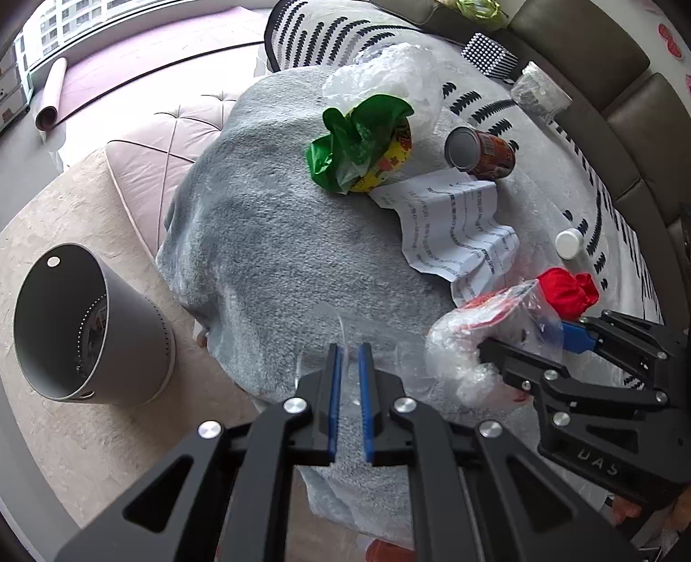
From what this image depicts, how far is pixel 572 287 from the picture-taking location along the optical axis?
0.232 m

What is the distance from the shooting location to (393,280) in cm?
22.4

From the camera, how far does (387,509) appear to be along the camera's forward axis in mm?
153

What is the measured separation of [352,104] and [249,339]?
9.37 inches

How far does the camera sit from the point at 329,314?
0.196m

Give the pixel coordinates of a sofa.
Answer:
[617,82]

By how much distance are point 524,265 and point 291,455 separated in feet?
1.136

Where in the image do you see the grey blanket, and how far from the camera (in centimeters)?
(276, 244), 20.2 centimeters

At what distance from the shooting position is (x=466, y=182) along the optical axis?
0.939 ft

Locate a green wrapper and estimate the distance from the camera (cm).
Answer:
(361, 141), 19.3 cm

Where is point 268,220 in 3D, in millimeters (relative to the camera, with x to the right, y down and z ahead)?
(-60, -47, 207)

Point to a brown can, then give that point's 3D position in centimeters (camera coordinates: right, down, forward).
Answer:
(480,152), at (16.0, -15.3, 27.4)

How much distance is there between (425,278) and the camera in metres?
0.235

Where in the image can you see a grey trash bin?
(78,334)

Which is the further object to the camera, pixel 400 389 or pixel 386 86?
pixel 386 86

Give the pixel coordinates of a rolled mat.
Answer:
(51, 100)

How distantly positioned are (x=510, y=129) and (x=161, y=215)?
77.2 centimetres

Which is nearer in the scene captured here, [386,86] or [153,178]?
[386,86]

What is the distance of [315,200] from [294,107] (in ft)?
0.465

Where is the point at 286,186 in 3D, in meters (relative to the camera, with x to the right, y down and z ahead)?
(-0.051, -0.081, 0.223)

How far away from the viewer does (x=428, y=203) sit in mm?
232

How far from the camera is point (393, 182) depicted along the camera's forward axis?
0.265 meters

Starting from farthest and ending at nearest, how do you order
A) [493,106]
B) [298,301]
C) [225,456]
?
[493,106], [298,301], [225,456]
